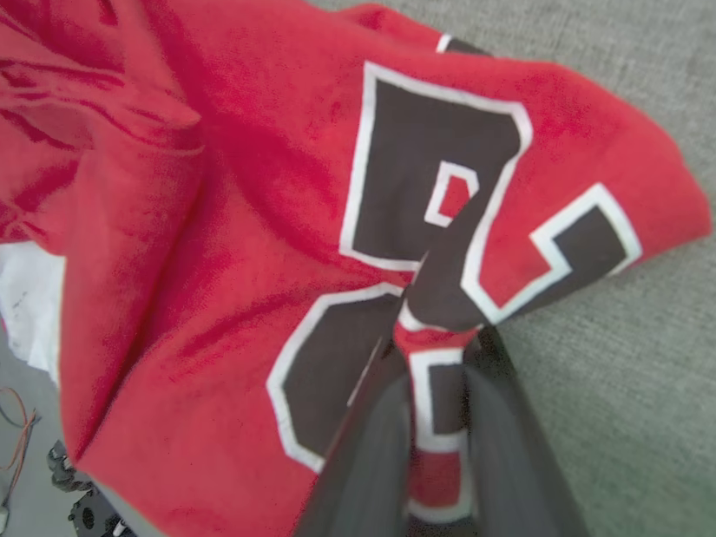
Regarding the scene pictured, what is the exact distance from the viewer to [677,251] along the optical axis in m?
0.075

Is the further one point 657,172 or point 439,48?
point 439,48

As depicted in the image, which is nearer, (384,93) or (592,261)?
(592,261)

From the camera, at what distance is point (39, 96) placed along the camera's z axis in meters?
0.131

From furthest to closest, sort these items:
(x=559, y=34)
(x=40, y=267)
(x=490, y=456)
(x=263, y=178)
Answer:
(x=40, y=267) > (x=263, y=178) > (x=559, y=34) > (x=490, y=456)

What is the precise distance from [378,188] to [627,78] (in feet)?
0.191

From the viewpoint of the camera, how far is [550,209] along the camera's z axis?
2.63 inches

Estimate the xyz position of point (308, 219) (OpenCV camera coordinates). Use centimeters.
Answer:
(-1.2, -1.2, 10.6)

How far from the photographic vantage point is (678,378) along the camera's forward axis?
7.5 cm

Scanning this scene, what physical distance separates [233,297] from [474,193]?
0.064 meters

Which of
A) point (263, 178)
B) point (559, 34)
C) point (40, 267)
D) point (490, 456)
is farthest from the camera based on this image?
point (40, 267)

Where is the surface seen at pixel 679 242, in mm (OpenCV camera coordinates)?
(57, -5, 68)

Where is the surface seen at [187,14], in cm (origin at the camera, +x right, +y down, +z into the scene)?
(-4.4, -6.6, 11.5)

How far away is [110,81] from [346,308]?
8.9 cm

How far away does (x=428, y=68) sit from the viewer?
3.45 inches

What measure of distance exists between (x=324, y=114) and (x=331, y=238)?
2.9 centimetres

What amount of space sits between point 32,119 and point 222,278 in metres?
0.080

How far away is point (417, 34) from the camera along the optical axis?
0.099 metres

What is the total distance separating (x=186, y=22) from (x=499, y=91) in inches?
3.35

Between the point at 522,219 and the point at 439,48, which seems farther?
the point at 439,48

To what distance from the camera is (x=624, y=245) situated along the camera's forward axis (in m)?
0.065

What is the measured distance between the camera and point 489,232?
0.233ft

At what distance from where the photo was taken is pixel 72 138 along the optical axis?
0.439 feet
